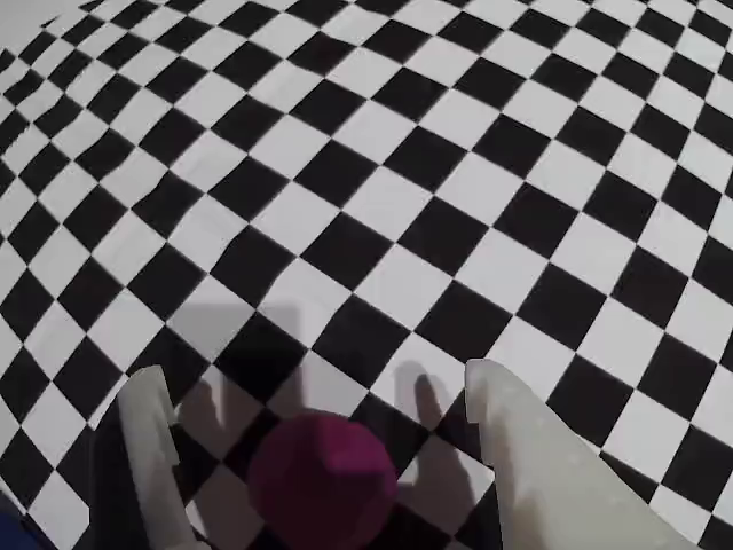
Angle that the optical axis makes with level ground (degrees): 63
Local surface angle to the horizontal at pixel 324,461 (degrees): 2
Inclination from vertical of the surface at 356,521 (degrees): 68
